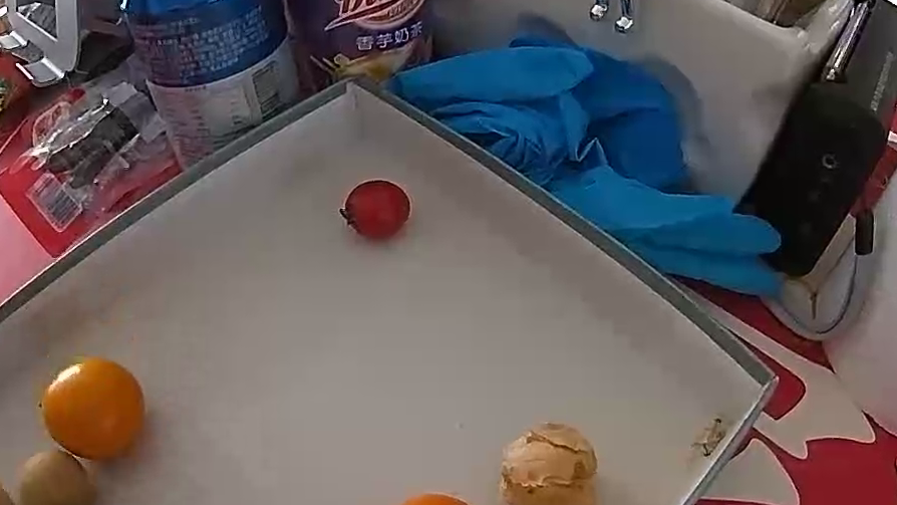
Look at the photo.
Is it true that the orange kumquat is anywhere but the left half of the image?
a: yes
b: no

b: no

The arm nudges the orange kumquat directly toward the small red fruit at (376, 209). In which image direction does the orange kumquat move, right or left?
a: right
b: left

a: right

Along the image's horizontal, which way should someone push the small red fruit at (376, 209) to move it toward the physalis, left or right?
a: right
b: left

a: right

